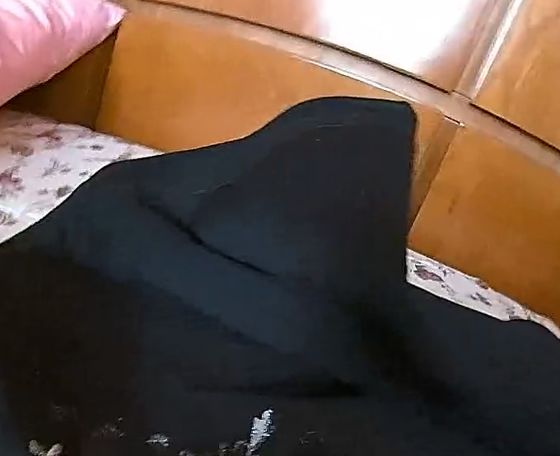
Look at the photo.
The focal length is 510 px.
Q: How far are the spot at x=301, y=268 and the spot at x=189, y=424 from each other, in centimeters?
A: Around 7.6 cm, point to point.
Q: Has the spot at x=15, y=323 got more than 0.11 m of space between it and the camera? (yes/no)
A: yes
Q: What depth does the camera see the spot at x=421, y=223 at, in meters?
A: 0.507 m from the camera.
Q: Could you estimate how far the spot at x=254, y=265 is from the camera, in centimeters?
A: I'd estimate 21.0 cm.
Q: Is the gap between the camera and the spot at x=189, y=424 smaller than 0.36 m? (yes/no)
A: yes
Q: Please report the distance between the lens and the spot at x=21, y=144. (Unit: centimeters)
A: Close to 44.8 cm.
